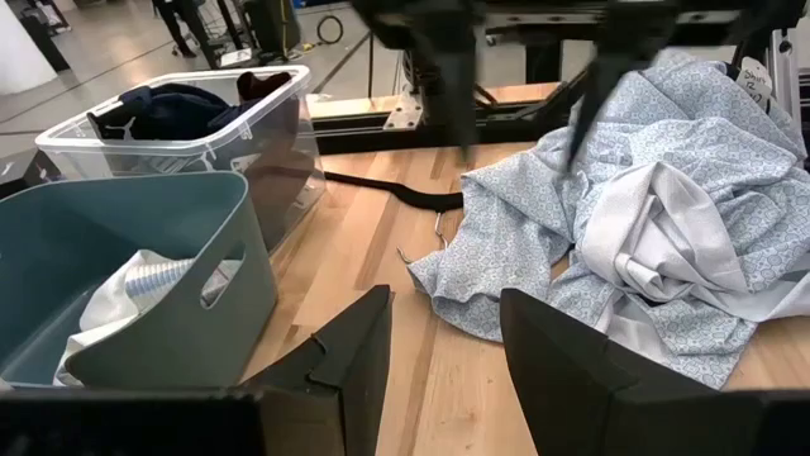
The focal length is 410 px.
State the lateral offset of the cloth @ (687, 138) with respect to the gripper tips. Reply in plain English. Centering the tool tip on the cloth @ (687, 138) calls for a sideways translation of 28.1 cm right.
Robot self-check: advance 15 cm in gripper direction; still short of the cloth @ (687, 138)? True or false? true
What is the vertical displacement of the cloth @ (687, 138) from the gripper axis in the gripper frame? Reply in plain English. To line the gripper up with the cloth @ (687, 138) in its own frame, it must move 0.3 cm up.
